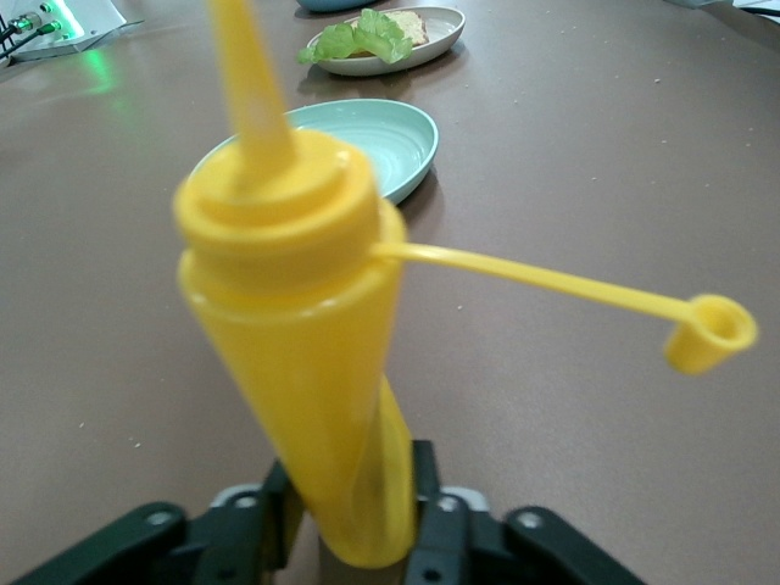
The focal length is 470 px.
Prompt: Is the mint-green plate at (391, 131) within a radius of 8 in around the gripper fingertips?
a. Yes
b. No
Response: b

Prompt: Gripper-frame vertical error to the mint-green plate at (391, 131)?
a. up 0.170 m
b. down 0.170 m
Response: a

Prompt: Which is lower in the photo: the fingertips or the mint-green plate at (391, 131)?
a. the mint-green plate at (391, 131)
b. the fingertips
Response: b

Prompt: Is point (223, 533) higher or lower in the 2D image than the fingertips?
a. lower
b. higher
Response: a

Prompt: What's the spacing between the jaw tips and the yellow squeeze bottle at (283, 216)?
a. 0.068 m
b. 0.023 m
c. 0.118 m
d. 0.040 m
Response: c

